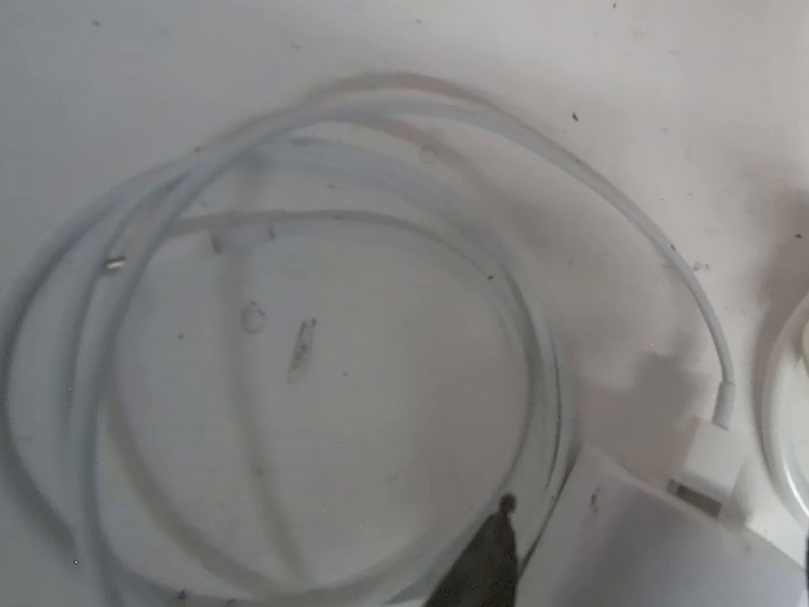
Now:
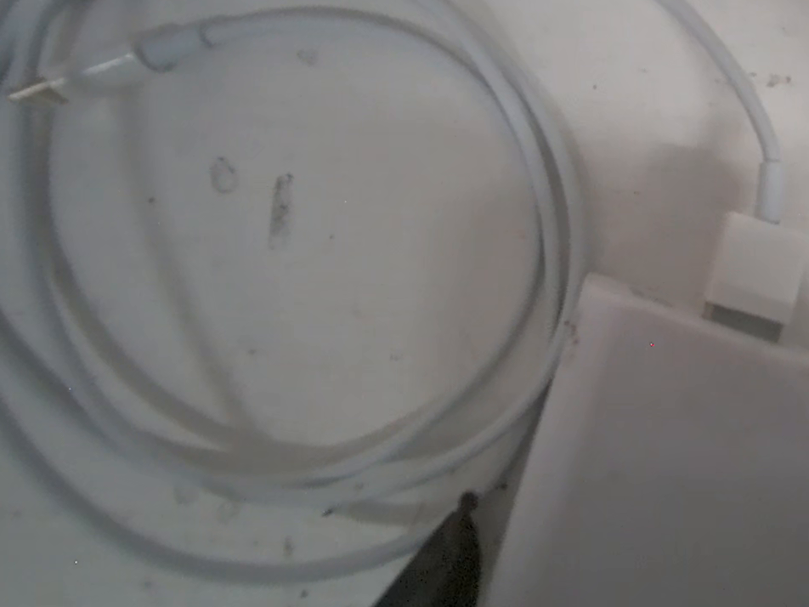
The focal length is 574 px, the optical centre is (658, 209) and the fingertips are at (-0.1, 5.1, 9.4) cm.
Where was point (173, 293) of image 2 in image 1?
[203, 428]
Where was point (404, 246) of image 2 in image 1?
[414, 393]
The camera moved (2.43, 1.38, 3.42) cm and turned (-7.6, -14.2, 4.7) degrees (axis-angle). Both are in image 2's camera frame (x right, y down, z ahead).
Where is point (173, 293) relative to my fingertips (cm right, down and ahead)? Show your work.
Same point in image 1: (203, 428)
Lens distortion: small
Without the rotation = (203, 428) rotated by (7.6, 14.2, -4.7) degrees = (425, 346)
Disparity in x = 425 - 173 = 252 px
Pixels from centre = 425 - 658 = -233 px
Depth = (focal length * move right - pixels from centre * move ahead) / disparity = (574 * 2.43 - (-233) * 3.42) / 252 = (1394.82 - (-796.86)) / 252 = 2191.68 / 252 = 8.7 cm
Right of the camera = (x - centre x) * depth / focal length = (173 - 658) * 8.7 / 574 = -7.4 cm
Down from the camera = (y - centre y) * depth / focal length = (293 - 209) * 8.7 / 574 = 1.3 cm
From the fingertips = (right, down, depth) - fingertips = (-7.4, 1.3, 8.7) - (-0.1, 5.1, 9.4) = (-7.3, -3.8, -0.7) cm
Would the fingertips close on that exact spot? no
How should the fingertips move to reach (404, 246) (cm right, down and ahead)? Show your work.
Same point in image 1: (414, 393)
Lens distortion: small
Without the rotation = (414, 393) rotated by (7.6, 14.2, -4.7) degrees = (585, 315)
Disparity in x = 585 - 404 = 181 px
Pixels from centre = 585 - 658 = -73 px
Depth = (focal length * move right - pixels from centre * move ahead) / disparity = (574 * 2.43 - (-73) * 3.42) / 181 = (1394.82 - (-249.66)) / 181 = 1644.48 / 181 = 9.1 cm
Right of the camera = (x - centre x) * depth / focal length = (404 - 658) * 9.1 / 574 = -4.0 cm
Down from the camera = (y - centre y) * depth / focal length = (246 - 209) * 9.1 / 574 = 0.6 cm
From the fingertips = (right, down, depth) - fingertips = (-4.0, 0.6, 9.1) - (-0.1, 5.1, 9.4) = (-3.9, -4.5, -0.3) cm
Would the fingertips close on that exact spot? no
